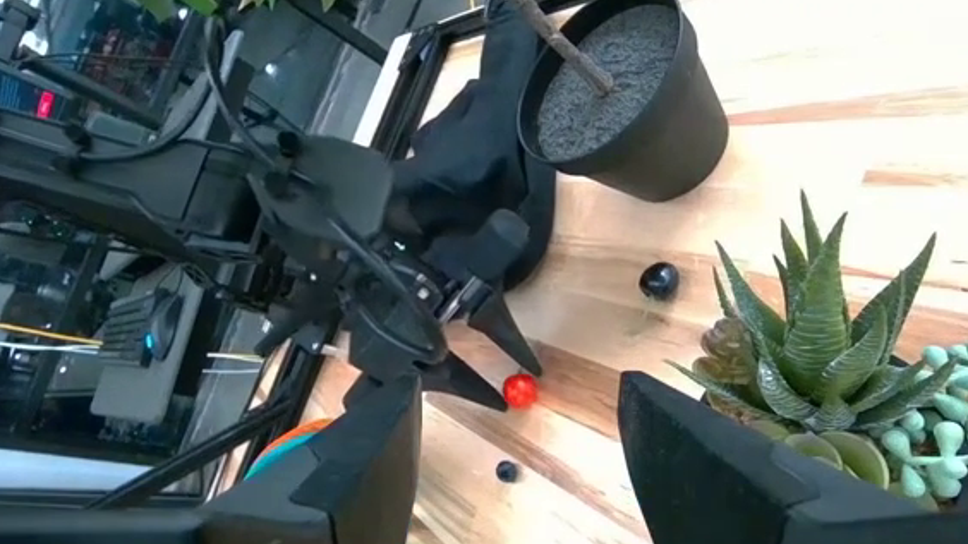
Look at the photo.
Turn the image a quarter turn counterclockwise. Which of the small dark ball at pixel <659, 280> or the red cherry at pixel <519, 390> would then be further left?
the small dark ball
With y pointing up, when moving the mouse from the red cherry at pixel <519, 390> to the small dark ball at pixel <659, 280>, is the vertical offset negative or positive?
positive
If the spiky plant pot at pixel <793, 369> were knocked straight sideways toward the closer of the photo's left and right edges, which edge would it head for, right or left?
right
